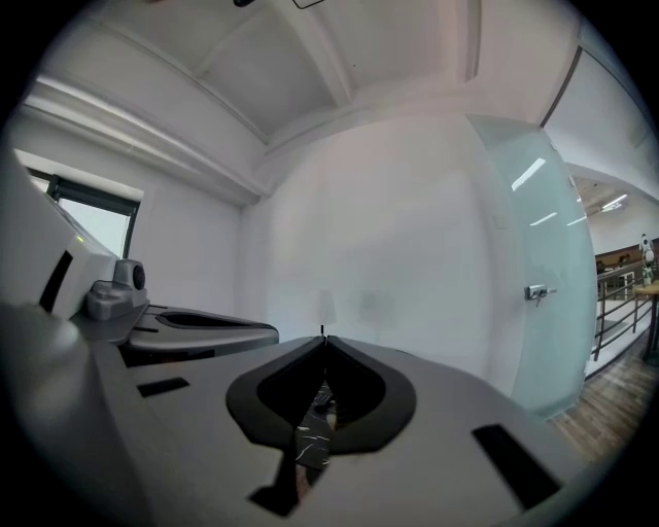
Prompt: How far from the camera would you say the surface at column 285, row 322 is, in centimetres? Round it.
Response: Close to 122 centimetres.

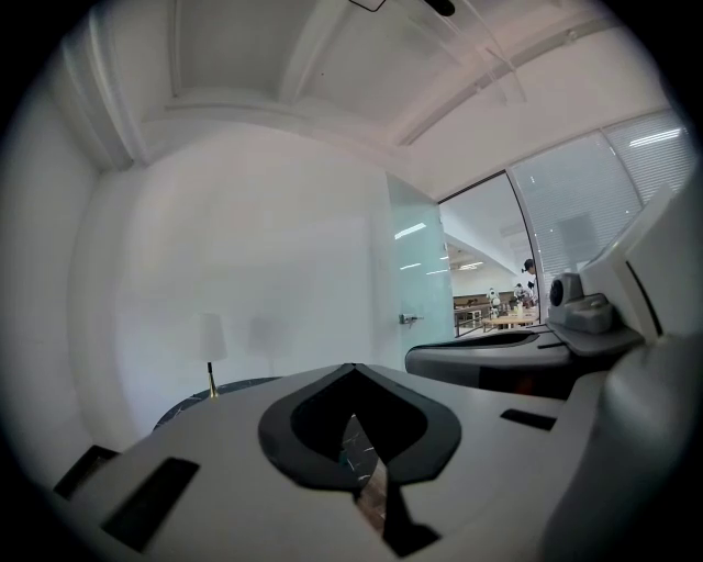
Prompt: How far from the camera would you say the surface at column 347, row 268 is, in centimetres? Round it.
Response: Close to 117 centimetres.

